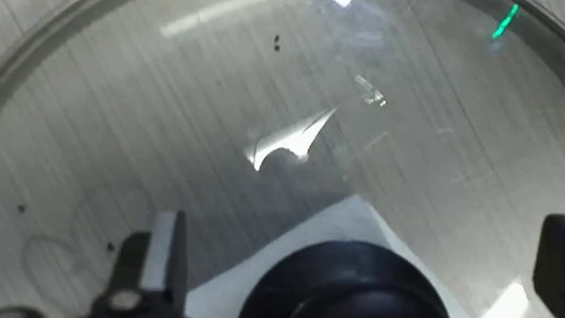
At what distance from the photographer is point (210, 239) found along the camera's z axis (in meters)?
0.215

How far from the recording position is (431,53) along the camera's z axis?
22.7cm

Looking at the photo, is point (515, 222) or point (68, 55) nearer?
point (68, 55)

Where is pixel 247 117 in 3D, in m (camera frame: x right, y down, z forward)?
(-0.012, -0.014, 0.217)

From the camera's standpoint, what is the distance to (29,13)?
0.205 m

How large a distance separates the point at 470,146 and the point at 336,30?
61mm

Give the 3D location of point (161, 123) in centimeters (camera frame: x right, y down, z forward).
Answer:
(-3.9, -1.2, 21.2)

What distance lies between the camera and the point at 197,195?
214 millimetres

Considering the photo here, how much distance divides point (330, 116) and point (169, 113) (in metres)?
0.053

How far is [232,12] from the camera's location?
216 mm

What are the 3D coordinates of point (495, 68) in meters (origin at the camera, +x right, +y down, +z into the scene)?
(0.072, -0.031, 0.231)

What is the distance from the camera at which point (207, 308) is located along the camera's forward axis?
0.211 metres

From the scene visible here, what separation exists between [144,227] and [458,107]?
113 mm

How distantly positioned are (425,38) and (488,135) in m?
0.040

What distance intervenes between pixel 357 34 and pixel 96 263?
115 mm

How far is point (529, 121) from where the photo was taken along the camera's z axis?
233mm

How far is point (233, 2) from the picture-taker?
8.50 inches

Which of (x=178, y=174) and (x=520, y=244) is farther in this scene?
(x=520, y=244)

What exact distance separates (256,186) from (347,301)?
0.224 feet

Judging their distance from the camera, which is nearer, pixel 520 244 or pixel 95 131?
pixel 95 131

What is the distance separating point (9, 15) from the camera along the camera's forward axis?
0.204 m
